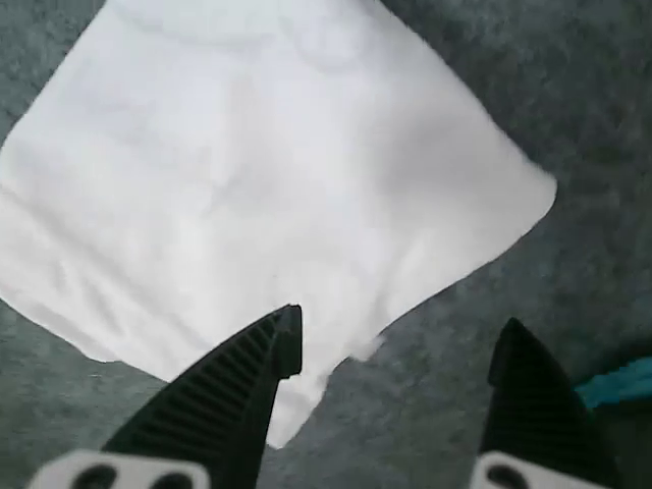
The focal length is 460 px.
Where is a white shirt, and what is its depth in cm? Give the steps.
Location: (256, 183)
Endpoints: (75, 346), (409, 28)
Size in pixels = √((409 − 75)² + (346 − 28)²) = 461 px
Physical size ≈ 19.6 cm
Depth = focal length × physical size ÷ size in pixels = 460 × 19.6 ÷ 461 = 19.6 cm
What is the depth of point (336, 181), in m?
0.183
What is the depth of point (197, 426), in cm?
8.6
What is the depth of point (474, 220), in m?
0.189
